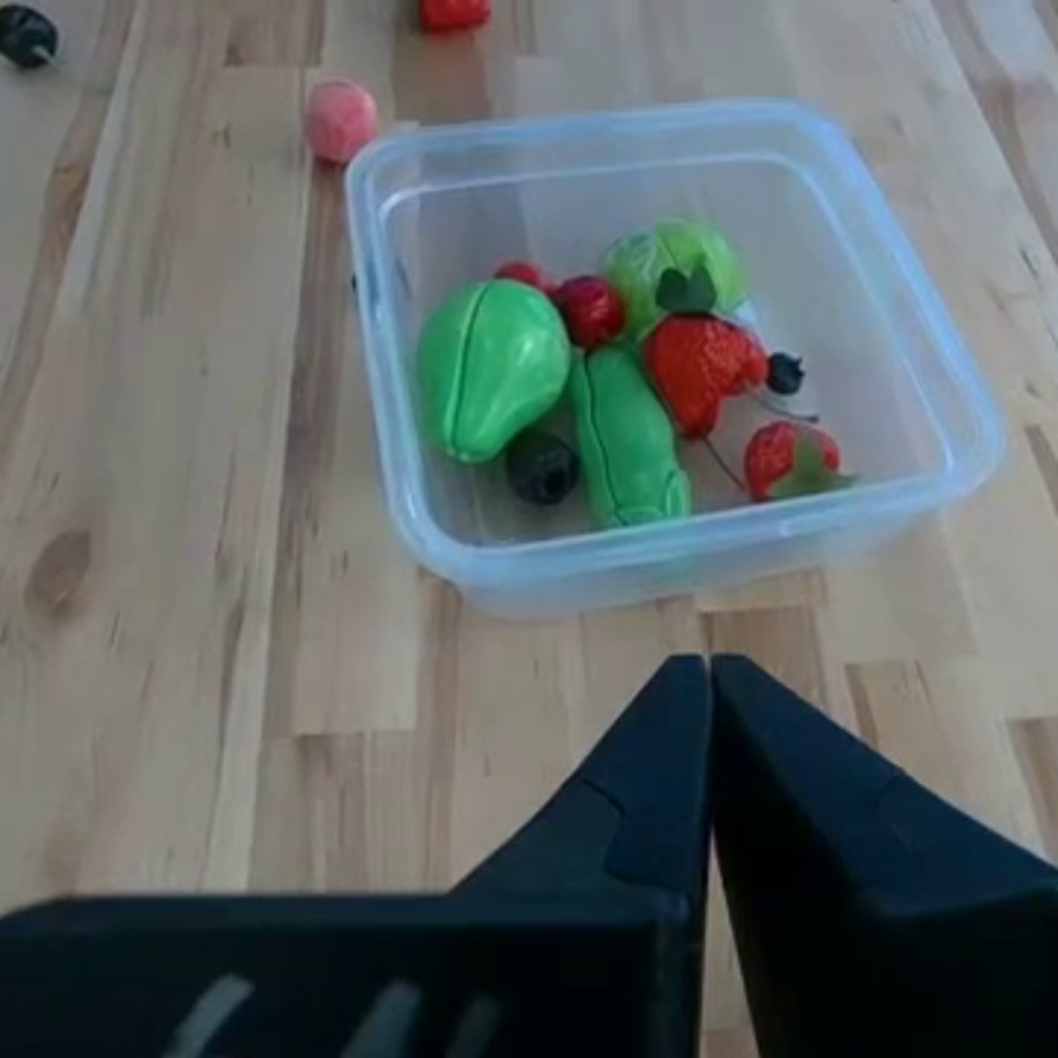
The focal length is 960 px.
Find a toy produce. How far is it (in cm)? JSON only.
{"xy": [606, 374], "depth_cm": 31.7}
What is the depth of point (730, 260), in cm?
34.0
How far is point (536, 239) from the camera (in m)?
0.34
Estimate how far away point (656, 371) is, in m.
0.33
